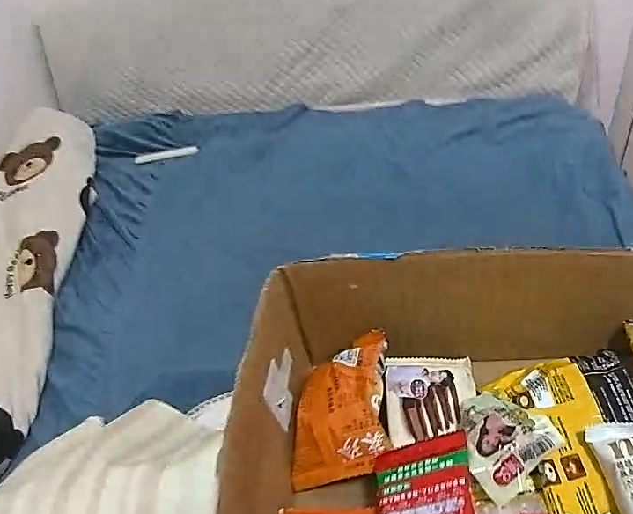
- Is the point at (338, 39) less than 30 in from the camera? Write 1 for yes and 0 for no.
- 0
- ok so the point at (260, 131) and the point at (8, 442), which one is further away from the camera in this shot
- The point at (260, 131).
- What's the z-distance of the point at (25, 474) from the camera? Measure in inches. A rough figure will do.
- 15 in.
